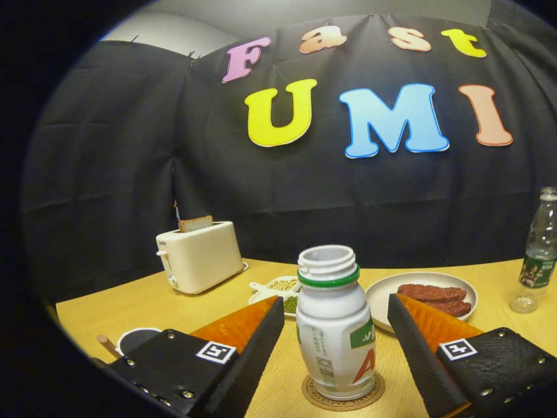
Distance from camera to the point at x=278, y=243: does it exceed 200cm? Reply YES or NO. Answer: NO
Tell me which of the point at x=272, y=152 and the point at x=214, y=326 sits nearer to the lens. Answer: point at x=214, y=326
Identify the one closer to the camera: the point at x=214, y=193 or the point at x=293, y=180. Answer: point at x=293, y=180
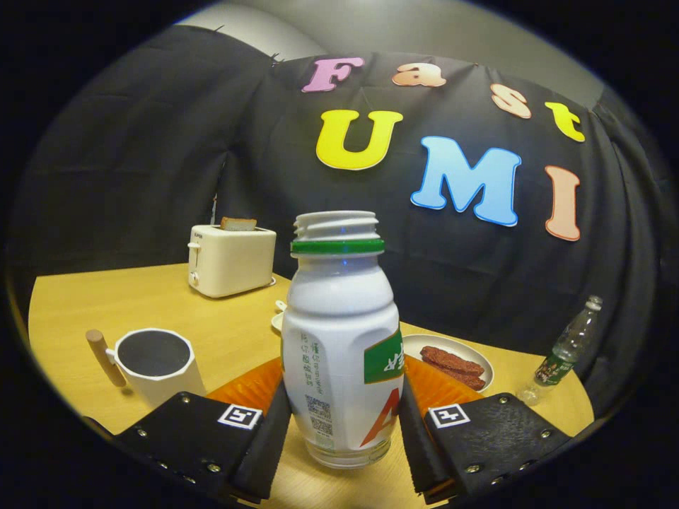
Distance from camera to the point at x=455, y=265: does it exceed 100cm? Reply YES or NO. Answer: NO
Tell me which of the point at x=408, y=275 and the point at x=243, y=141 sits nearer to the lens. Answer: point at x=408, y=275
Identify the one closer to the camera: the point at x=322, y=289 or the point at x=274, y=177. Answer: point at x=322, y=289
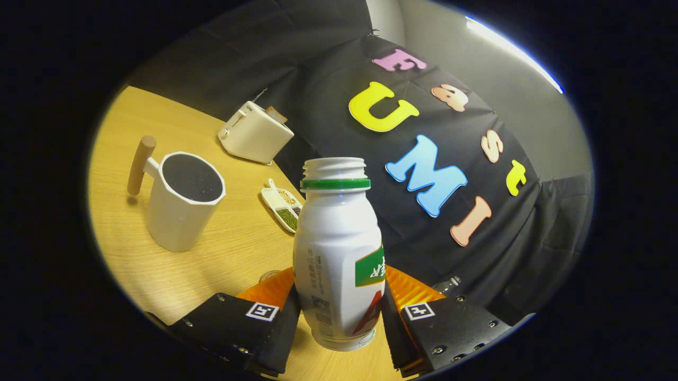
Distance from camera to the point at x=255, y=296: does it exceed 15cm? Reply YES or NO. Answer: NO
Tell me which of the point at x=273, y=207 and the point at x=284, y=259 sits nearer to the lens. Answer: point at x=284, y=259
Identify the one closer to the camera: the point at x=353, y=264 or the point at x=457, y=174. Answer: point at x=353, y=264
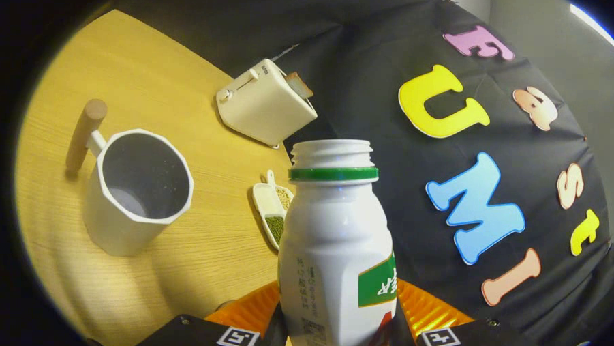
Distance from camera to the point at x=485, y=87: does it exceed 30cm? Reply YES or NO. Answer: YES
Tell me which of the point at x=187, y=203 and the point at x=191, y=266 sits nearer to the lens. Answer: point at x=187, y=203
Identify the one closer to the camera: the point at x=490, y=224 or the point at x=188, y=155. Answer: point at x=188, y=155
